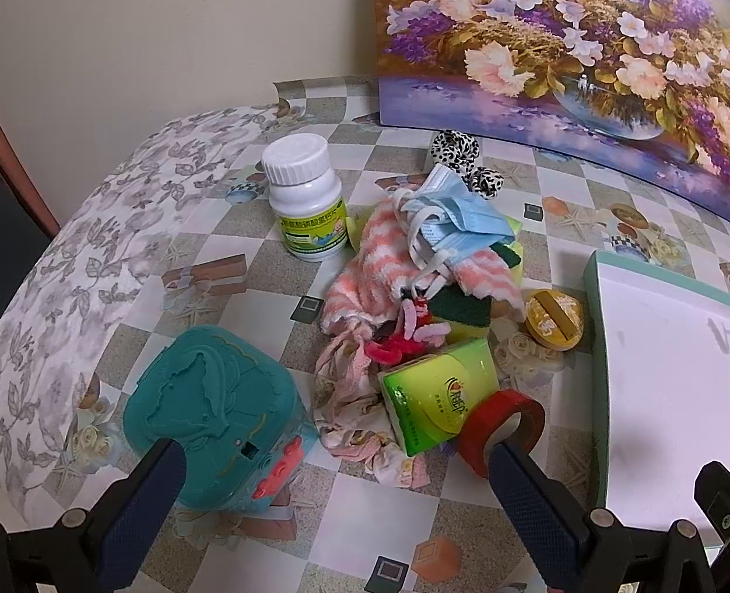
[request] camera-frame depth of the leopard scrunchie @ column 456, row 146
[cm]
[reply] 34.6cm
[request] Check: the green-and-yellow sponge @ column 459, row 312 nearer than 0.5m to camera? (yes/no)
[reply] Yes
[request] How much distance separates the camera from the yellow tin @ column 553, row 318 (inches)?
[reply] 9.4in
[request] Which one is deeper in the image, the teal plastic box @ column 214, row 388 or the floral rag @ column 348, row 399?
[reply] The floral rag
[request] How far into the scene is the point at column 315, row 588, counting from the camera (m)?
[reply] 0.159m
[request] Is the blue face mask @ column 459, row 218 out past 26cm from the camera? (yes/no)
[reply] No
